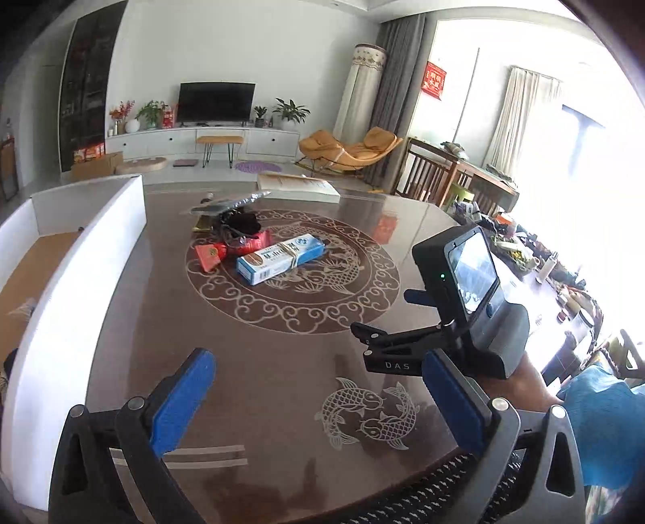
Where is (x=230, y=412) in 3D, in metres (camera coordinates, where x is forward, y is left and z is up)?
(0.194, 0.078, -0.123)

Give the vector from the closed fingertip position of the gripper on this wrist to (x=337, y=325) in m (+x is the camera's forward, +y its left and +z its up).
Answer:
(0.177, -0.027, -0.024)

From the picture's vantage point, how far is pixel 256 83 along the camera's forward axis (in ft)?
7.146

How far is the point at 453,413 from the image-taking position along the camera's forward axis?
0.239ft

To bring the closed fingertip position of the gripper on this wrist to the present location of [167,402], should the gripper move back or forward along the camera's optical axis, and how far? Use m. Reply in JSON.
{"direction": "back", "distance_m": 0.064}

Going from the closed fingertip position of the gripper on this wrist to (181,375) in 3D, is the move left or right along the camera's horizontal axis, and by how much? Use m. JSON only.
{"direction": "left", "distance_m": 0.053}

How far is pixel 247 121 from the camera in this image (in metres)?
2.445

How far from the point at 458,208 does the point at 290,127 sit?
245.4 cm

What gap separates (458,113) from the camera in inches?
84.99

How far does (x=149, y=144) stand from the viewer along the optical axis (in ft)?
6.737

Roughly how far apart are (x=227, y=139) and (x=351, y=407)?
2.737 m

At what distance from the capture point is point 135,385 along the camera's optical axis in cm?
18.1

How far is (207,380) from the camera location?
100mm

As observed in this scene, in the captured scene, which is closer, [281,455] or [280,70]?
[281,455]

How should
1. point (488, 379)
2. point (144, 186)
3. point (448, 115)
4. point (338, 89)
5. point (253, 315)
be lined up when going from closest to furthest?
point (488, 379) < point (253, 315) < point (144, 186) < point (448, 115) < point (338, 89)

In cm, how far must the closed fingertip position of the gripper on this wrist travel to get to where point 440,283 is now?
9.2

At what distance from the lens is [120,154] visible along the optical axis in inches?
74.62

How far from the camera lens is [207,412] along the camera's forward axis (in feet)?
0.615

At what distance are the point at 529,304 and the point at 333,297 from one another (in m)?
0.555

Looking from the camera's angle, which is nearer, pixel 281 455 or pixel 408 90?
pixel 281 455

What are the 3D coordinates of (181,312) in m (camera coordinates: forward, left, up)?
(0.265, 0.162, -0.041)

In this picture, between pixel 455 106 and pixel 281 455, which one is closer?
pixel 281 455

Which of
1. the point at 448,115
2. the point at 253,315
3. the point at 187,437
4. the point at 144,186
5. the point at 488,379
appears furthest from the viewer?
the point at 448,115

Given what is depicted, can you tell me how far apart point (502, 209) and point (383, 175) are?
1.640 meters

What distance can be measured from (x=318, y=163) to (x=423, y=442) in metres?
2.279

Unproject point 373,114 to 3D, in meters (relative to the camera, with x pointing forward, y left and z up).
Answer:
(2.459, -0.685, 1.977)

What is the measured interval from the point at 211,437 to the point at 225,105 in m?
3.118
